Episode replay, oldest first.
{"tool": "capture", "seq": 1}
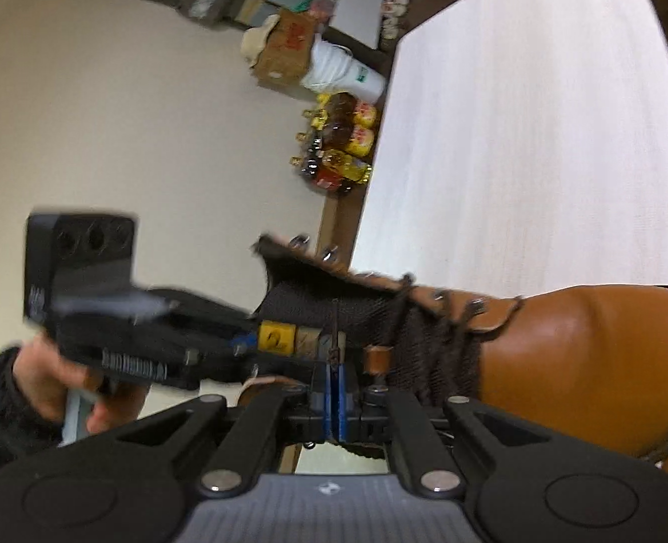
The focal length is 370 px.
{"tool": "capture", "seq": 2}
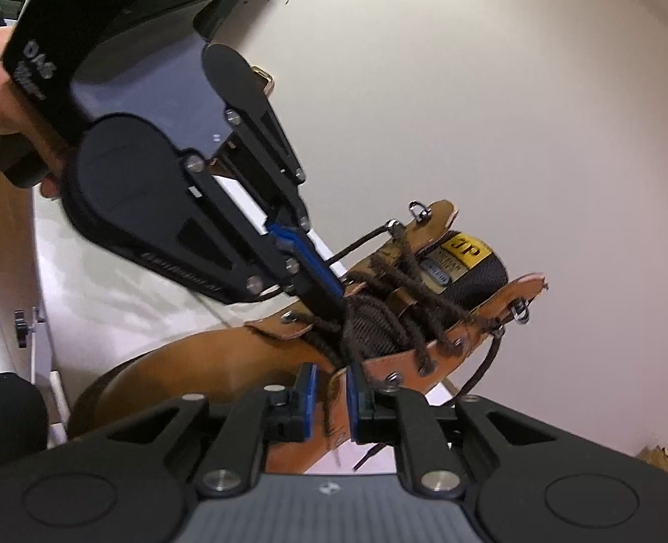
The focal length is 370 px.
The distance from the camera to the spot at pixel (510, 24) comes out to 1463mm.
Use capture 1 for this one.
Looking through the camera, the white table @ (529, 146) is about 254mm away.
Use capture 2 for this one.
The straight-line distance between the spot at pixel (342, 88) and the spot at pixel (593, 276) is 1683mm.
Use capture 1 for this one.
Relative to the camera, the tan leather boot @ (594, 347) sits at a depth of 135mm.
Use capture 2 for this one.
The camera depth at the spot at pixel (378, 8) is 1798mm.
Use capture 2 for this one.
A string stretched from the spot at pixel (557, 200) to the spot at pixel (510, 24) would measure 968mm.
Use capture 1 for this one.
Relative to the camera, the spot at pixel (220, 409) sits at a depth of 80mm.
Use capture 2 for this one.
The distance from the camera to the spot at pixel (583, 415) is 1494mm.
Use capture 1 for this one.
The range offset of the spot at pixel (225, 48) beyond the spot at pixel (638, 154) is 1612mm.
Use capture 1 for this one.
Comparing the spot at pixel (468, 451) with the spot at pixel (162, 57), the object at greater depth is the spot at pixel (162, 57).
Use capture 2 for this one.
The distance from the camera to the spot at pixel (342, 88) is 1991mm.
